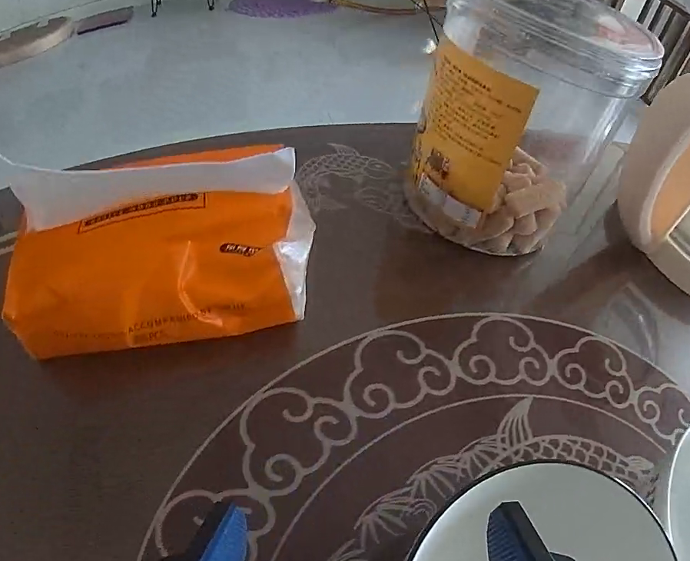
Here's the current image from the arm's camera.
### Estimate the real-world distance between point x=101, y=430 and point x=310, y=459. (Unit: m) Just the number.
0.100

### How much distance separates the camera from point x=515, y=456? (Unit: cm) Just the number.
20.5

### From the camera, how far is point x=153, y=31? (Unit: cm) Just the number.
174.5

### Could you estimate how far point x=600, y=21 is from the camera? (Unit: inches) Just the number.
7.8

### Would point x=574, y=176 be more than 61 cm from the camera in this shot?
no

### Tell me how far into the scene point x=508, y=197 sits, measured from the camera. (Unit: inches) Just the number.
9.8

